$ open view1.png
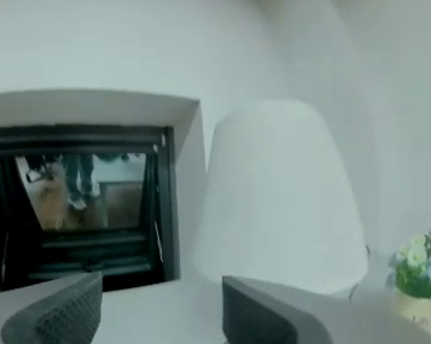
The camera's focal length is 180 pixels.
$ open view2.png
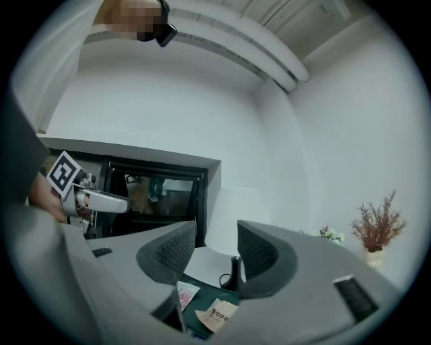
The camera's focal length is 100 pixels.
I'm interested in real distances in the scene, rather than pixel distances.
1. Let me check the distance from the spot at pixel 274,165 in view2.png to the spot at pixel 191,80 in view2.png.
1259 millimeters
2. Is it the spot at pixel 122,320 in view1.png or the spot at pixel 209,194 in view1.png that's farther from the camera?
the spot at pixel 122,320 in view1.png
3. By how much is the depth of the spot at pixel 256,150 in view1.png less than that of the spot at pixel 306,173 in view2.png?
505 millimeters
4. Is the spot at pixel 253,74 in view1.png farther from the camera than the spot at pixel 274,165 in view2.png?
no
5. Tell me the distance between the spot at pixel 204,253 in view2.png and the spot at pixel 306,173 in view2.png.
942 millimeters
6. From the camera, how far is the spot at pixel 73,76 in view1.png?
406 millimeters
